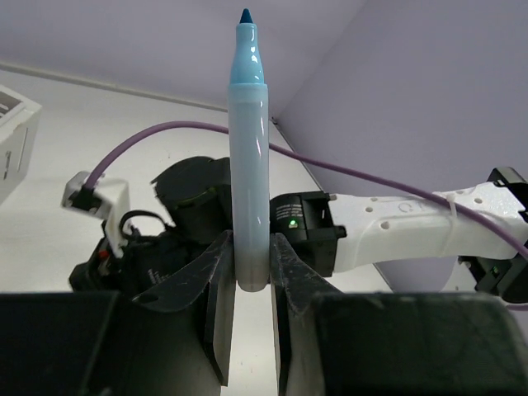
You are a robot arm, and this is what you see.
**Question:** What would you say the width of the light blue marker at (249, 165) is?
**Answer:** about 1.4 centimeters

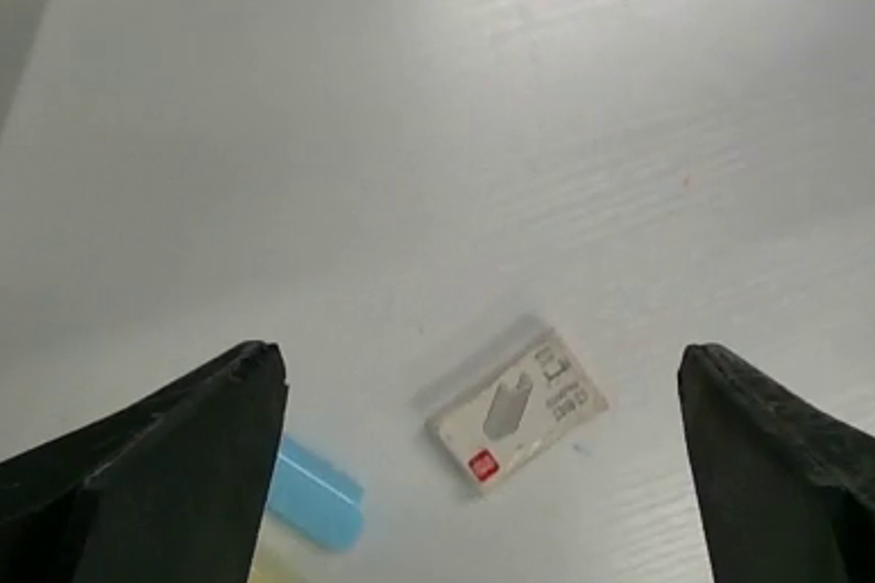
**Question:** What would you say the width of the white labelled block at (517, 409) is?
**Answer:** about 2.8 centimeters

